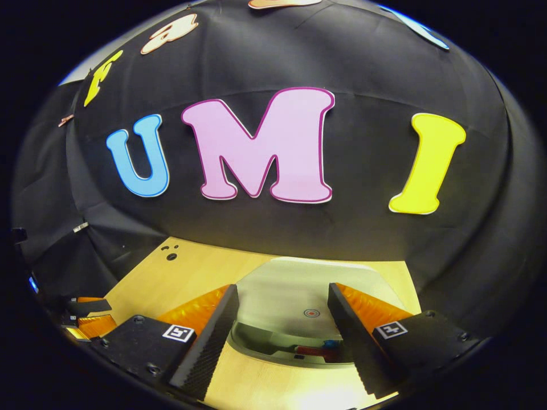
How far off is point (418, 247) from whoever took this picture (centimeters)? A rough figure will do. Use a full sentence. The range from the camera to point (418, 247) is 48cm.
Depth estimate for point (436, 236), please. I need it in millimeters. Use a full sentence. In camera coordinates, point (436, 236) has a depth of 429mm.
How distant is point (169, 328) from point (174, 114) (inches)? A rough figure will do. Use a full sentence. Measured point to point, point (174, 114) and point (169, 328) are 20in apart.
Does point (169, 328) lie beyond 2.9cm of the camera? yes
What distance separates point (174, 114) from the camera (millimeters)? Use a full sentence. From the lens, point (174, 114) is about 376mm away.
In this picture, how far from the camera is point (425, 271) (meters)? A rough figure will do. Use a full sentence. The distance from the camera to point (425, 271) is 0.54m.
